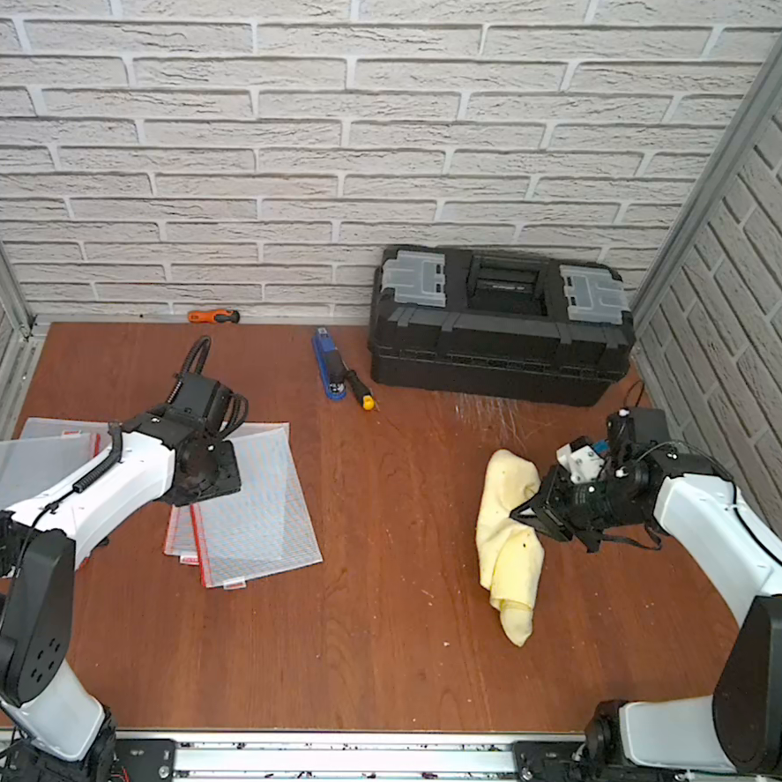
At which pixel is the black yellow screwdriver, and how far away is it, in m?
(366, 400), 1.085 m
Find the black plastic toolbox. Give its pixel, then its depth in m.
(533, 333), 0.987 m
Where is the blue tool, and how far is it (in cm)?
(334, 376), 109.1 cm
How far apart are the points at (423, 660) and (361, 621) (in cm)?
9.4
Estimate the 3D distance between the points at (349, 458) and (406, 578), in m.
0.22
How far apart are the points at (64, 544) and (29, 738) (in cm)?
24.9
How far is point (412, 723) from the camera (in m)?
0.80
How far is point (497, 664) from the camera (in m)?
0.84
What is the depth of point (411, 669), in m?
0.83
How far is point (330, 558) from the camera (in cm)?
93.0
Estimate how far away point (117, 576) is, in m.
0.91
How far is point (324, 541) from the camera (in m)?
0.95
